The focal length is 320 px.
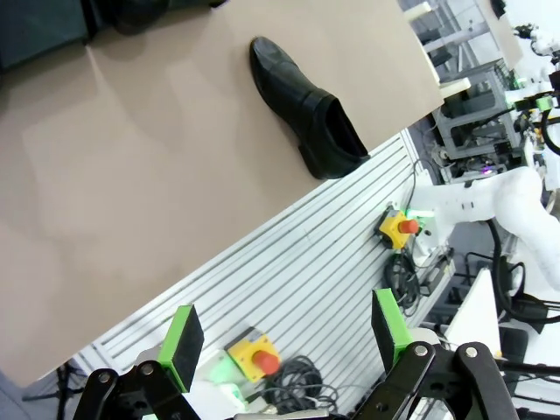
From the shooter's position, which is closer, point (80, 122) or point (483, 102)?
point (80, 122)

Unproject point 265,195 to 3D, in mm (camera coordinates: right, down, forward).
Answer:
(-27, -30, 493)

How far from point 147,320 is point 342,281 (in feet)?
1.514

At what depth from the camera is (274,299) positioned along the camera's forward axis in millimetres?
648

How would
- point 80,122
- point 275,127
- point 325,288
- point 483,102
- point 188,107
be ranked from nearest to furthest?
point 80,122
point 188,107
point 275,127
point 325,288
point 483,102

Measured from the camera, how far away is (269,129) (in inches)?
19.78

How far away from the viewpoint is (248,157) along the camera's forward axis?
1.572ft

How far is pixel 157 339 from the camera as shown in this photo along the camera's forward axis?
511 millimetres

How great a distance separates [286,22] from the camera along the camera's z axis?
0.539 m

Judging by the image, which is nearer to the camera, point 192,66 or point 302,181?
point 192,66

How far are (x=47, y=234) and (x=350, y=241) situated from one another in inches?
25.64

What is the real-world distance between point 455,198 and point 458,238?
6.758ft

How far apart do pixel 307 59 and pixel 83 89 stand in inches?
15.89

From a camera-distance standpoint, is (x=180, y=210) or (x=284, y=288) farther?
(x=284, y=288)

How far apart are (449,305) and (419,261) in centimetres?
153.1

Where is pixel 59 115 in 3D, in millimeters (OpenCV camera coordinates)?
(-289, -129, 324)

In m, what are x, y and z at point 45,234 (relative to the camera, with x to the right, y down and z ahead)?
(-0.291, 0.023, 0.312)

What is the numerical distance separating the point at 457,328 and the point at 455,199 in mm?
426

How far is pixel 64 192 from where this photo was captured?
1.080 feet

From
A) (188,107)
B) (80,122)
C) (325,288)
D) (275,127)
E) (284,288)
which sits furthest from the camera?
(325,288)

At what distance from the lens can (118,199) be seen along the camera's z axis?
36.9 cm

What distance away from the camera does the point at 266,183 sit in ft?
1.621

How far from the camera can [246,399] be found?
55.8 cm
